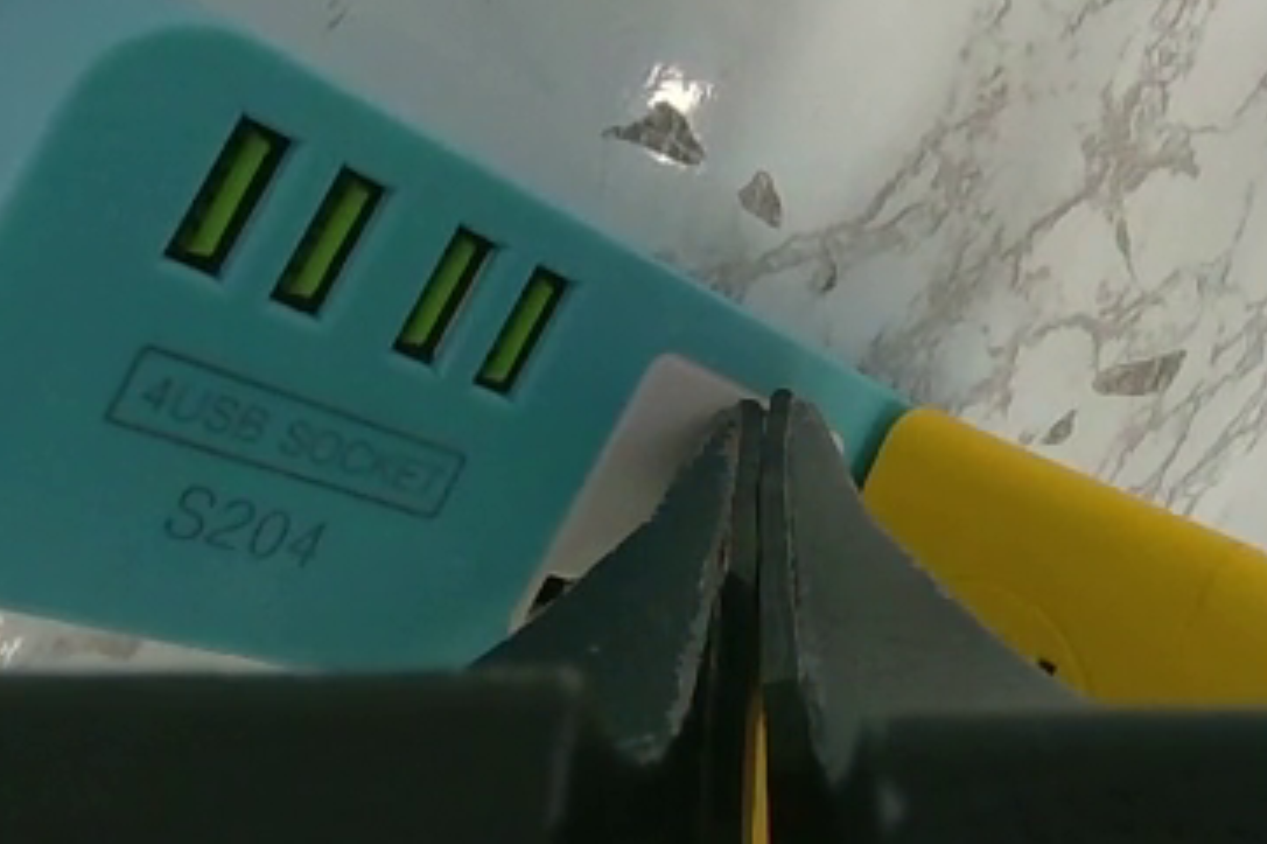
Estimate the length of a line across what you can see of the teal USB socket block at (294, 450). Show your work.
Physical size ≈ 4.7 cm
Endpoints: (188, 641), (459, 159)
Size in the image = √((459 − 188)² + (641 − 159)²) = 553 px
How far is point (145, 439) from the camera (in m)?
0.107
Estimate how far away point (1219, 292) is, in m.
0.262
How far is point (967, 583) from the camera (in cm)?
16.4
